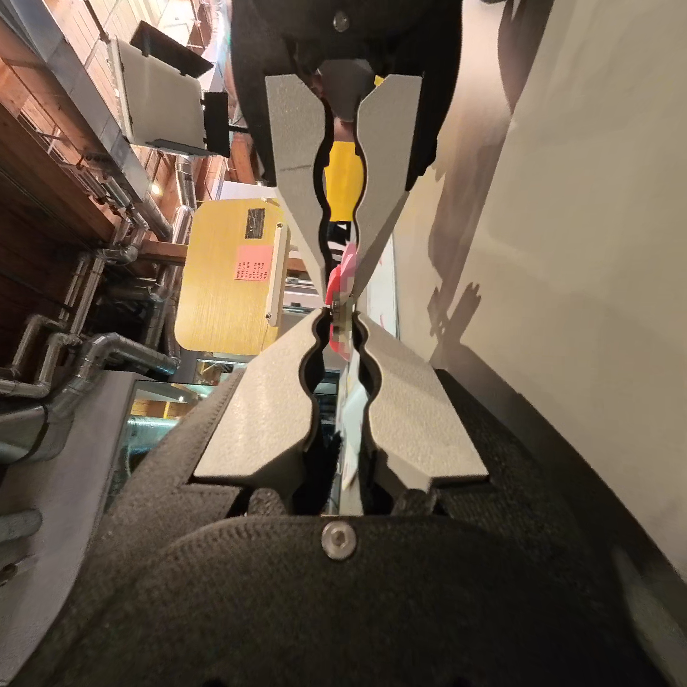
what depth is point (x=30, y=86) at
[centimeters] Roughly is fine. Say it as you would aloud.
One hundred ninety-six centimetres.
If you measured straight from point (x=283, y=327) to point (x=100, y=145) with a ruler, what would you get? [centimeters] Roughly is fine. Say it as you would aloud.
Two hundred eighty centimetres.
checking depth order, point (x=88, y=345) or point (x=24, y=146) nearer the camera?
Point (x=24, y=146).
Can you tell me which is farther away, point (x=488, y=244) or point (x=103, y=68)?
Point (x=103, y=68).
